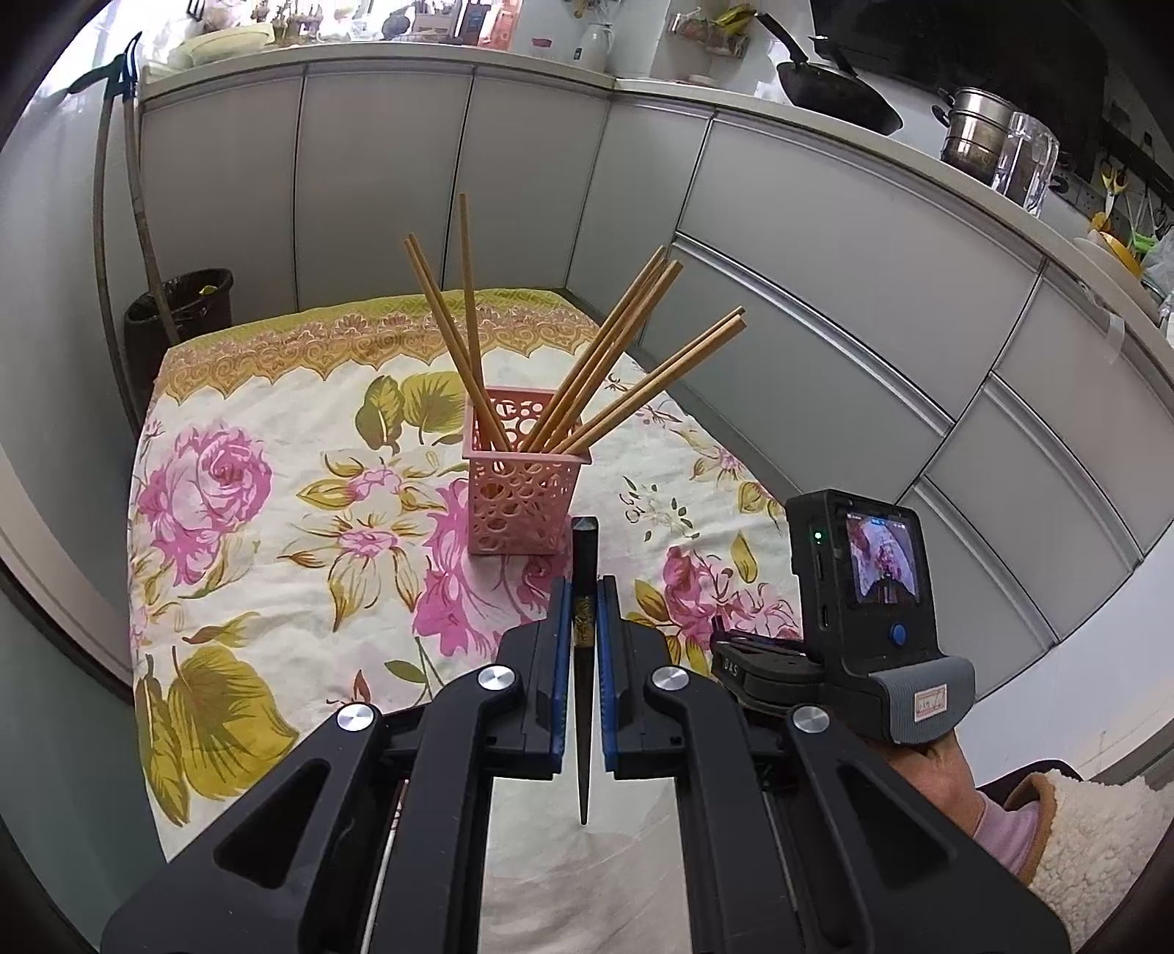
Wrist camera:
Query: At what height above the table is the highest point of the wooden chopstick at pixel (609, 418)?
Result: roughly 0.202 meters
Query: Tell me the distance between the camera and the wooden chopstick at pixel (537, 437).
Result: roughly 0.313 meters
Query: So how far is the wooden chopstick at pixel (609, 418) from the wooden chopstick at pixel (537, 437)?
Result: roughly 0.075 meters
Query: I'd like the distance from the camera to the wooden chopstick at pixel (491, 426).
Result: roughly 0.295 meters
